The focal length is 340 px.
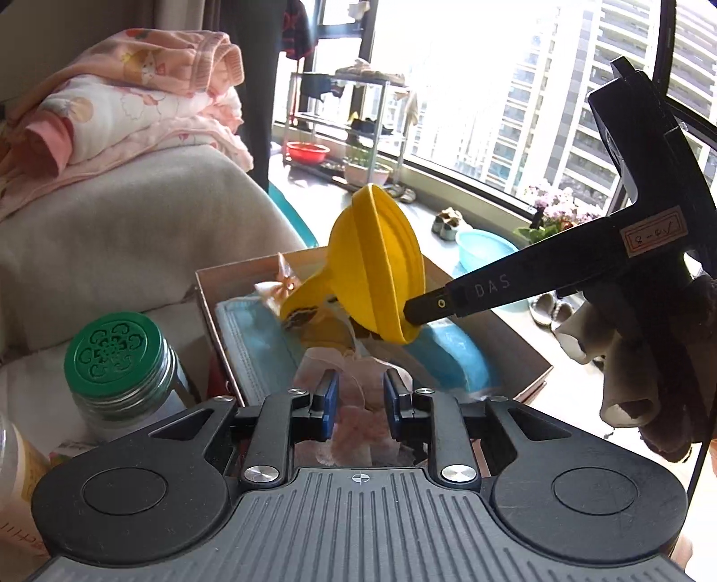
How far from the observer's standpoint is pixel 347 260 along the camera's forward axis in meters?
0.194

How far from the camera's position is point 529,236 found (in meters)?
1.462

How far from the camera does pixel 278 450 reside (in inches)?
2.74

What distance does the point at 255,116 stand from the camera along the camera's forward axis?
77.8 centimetres

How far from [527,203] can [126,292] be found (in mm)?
1944

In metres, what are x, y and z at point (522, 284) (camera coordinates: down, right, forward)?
(-0.005, 0.064, 0.123)

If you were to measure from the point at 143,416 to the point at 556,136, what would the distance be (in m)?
2.246

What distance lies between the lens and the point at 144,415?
14.0cm

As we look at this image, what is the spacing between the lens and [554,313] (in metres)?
1.271

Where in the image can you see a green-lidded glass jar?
(121, 358)

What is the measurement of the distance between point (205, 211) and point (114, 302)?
114 mm

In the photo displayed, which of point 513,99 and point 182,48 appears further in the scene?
point 513,99

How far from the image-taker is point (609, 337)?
127 mm

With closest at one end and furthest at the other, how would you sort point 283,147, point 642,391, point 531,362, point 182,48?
point 642,391 < point 531,362 < point 182,48 < point 283,147

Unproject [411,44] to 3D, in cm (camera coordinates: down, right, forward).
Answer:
(-179.6, 36.1, 186.7)

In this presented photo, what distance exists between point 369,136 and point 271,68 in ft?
4.073

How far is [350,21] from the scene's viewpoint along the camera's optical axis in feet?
6.376

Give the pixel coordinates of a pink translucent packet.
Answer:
(354, 381)

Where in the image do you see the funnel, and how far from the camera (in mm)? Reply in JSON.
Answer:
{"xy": [372, 264], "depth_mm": 187}

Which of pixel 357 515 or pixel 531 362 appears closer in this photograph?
pixel 357 515

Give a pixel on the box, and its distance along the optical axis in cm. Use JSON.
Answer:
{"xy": [516, 354], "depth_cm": 23.0}
